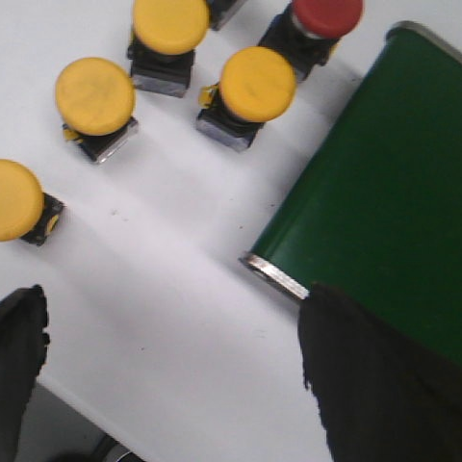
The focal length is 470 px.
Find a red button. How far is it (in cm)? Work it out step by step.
Pixel: (325, 18)
Endpoints: (298, 19), (359, 19)
Apparent span = 359 - 298 = 61 px
True span ~ 3.2 cm
Depth = focal length * true span / apparent span = 470 * 3.2 / 61 = 24.7 cm
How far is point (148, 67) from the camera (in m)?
0.27
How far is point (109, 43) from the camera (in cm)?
30.6
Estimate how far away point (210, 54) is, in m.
0.31
